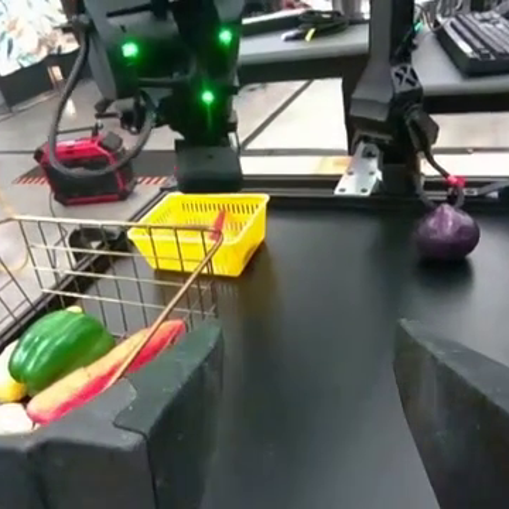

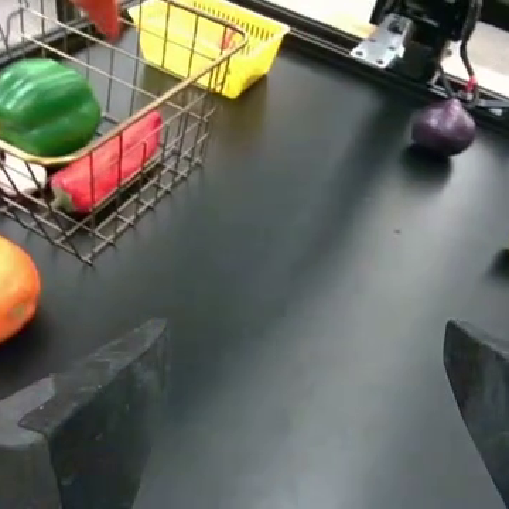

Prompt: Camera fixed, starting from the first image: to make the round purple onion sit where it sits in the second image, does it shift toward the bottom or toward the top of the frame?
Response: Toward the top.

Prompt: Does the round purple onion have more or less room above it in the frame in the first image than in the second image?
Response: More.

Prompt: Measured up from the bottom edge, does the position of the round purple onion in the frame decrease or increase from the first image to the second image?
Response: Increase.

